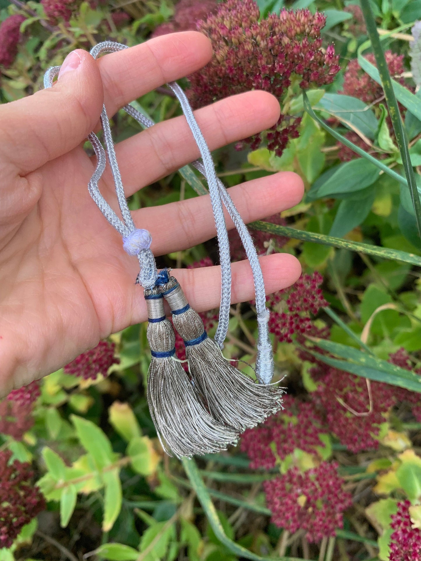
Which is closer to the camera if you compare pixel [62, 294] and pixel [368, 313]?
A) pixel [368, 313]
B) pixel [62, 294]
B) pixel [62, 294]
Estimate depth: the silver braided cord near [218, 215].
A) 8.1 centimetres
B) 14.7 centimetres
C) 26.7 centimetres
C) 26.7 centimetres
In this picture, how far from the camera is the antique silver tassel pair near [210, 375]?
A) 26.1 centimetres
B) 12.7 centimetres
A) 26.1 centimetres
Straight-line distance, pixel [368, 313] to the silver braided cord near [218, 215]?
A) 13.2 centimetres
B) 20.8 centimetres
A) 13.2 centimetres
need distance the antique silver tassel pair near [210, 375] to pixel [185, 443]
3.3 centimetres.
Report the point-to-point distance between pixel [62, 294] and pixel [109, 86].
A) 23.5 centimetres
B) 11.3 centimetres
B) 11.3 centimetres
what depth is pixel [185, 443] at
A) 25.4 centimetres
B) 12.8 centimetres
A) 25.4 centimetres
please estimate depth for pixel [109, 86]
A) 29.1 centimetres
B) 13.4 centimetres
A) 29.1 centimetres
